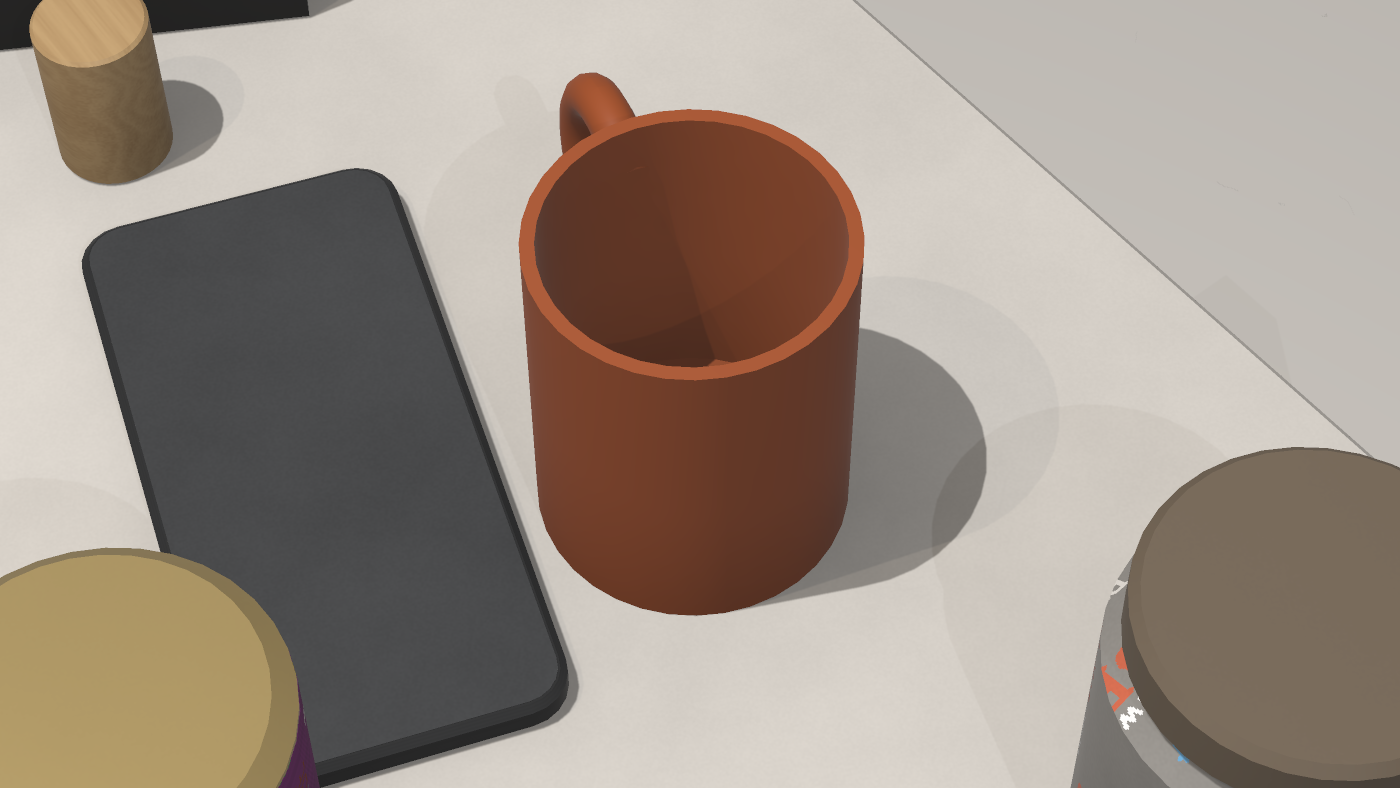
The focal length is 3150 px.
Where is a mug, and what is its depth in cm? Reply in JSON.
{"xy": [689, 289], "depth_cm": 67.5}
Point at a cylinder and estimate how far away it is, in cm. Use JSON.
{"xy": [102, 87], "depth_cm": 70.2}
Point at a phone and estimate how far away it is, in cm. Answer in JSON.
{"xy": [329, 462], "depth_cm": 67.4}
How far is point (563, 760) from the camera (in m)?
0.641
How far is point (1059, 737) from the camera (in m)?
0.644
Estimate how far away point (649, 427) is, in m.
0.607
